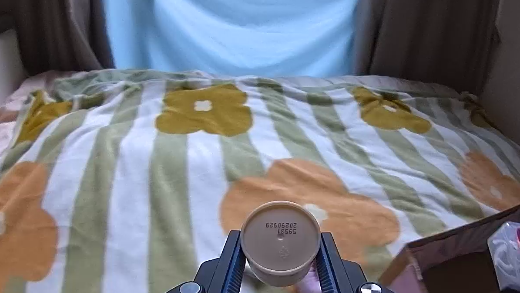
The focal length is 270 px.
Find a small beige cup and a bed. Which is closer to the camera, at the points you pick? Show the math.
Small beige cup: at (281, 247), depth: about 11.0 cm
Bed: at (115, 175), depth: about 40.3 cm
Comparison: 11.0 < 40.3
Closer: small beige cup
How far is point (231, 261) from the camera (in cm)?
9.5
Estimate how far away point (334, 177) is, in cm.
50.5
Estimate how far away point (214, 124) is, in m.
0.61
